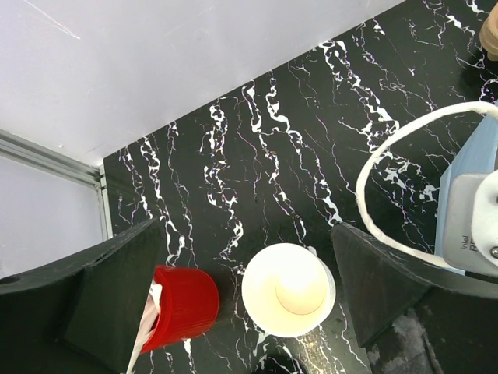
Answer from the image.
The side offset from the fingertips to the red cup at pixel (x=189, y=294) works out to 7.9cm left.
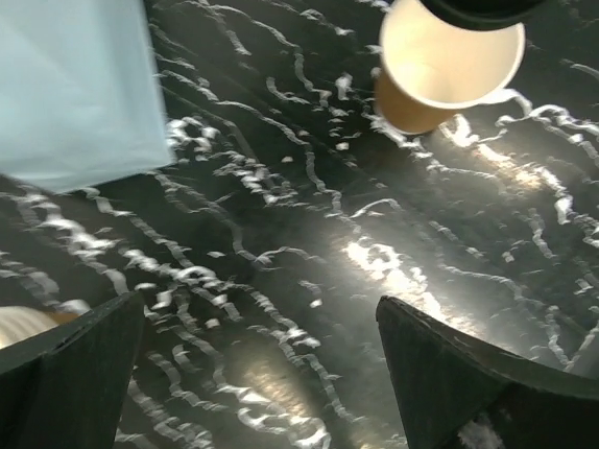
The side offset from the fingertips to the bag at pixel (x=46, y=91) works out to 10.9cm left.
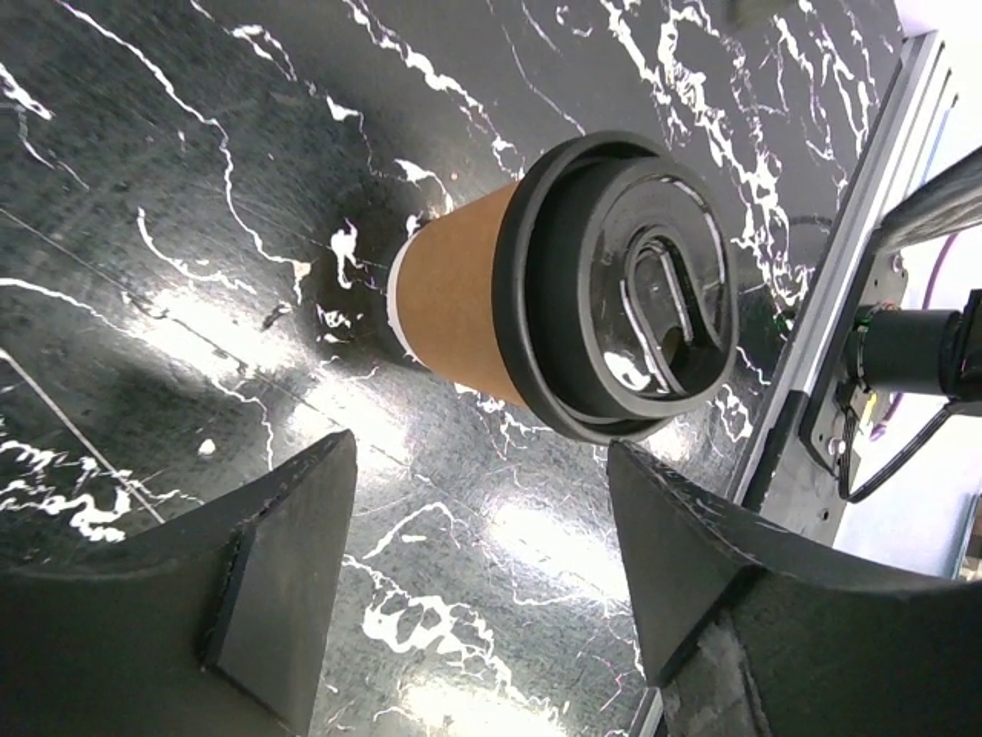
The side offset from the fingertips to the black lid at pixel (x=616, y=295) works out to 3.3cm right.
